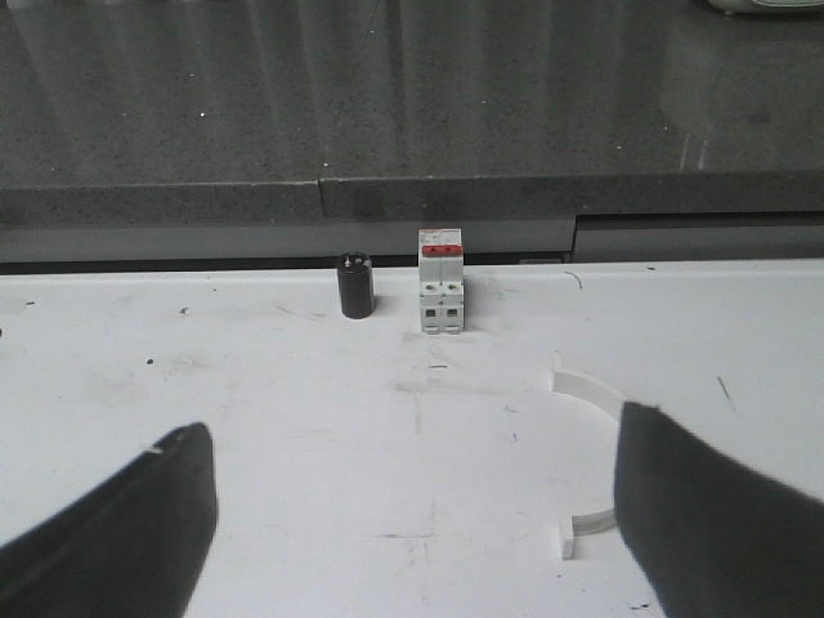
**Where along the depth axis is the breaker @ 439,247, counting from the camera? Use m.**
0.496 metres, roughly.

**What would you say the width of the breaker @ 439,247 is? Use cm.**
roughly 3.4 centimetres

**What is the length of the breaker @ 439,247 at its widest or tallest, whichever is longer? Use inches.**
Looks like 3.3 inches.

